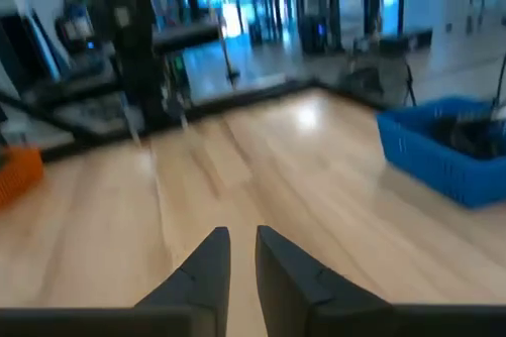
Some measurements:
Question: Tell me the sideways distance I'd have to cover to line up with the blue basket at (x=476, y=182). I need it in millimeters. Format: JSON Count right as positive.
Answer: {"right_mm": 220}

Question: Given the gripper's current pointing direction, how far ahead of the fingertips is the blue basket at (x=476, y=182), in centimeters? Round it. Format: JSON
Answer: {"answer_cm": 17}

